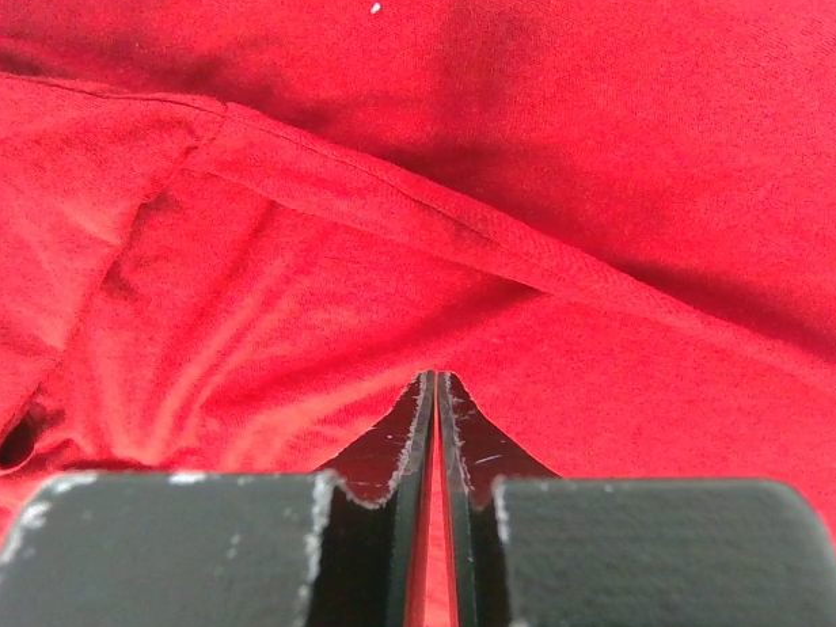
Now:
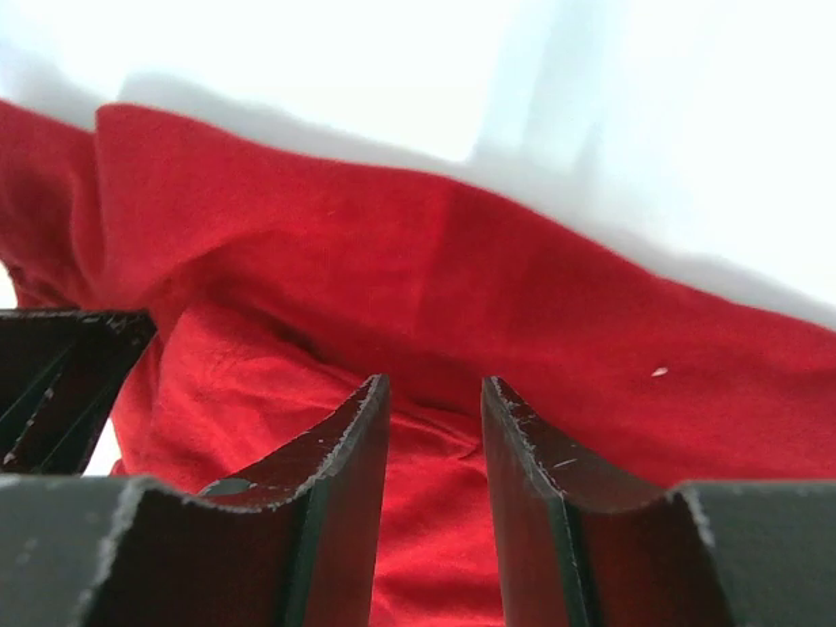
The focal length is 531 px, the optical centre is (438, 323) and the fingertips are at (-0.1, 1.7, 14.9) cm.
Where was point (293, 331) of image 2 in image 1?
[15, 58]
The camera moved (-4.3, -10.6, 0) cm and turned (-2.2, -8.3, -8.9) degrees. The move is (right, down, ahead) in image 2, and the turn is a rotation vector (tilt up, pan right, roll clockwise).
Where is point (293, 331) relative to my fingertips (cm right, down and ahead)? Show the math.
In image 1: (15, 58)
Lens distortion: small
Without the rotation = (15, 58) rotated by (2.2, 8.3, 8.9) degrees = (163, 5)
Shift in y = 5 - 331 = -326 px
Pixels from centre = 5 - 323 = -318 px
Depth = (focal length * move down - pixels from centre * move ahead) / shift = (531 * (-10.6) - (-318) * 0) / (-326) = (-5628.6 - 0) / (-326) = -5628.6 / (-326) = 17.3 cm
Right of the camera = (x - centre x) * depth / focal length = (293 - 438) * 17.3 / 531 = -4.7 cm
Down from the camera = (y - centre y) * depth / focal length = (331 - 323) * 17.3 / 531 = 0.3 cm
From the fingertips = (right, down, depth) - fingertips = (-4.7, 0.3, 17.3) - (-0.1, 1.7, 14.9) = (-4.6, -1.4, 2.4) cm
Would closing now pinch that exact spot? no
